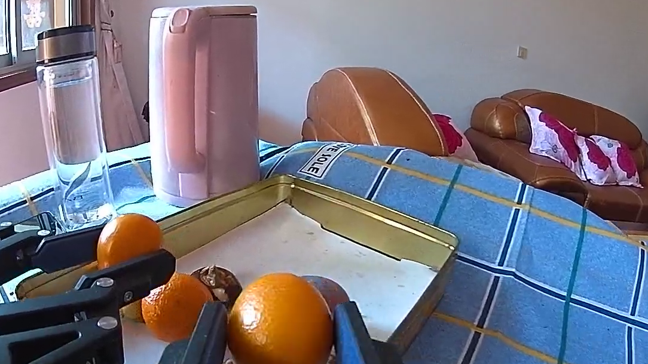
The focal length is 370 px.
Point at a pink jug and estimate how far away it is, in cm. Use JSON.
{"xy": [205, 117], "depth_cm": 36.6}
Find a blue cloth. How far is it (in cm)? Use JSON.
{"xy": [513, 330], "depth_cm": 24.3}
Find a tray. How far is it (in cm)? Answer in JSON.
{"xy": [391, 260], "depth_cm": 32.7}
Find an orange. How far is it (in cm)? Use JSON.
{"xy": [278, 324], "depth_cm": 10.9}
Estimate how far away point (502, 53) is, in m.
2.152
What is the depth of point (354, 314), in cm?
10.9
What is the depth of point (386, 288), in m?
0.291
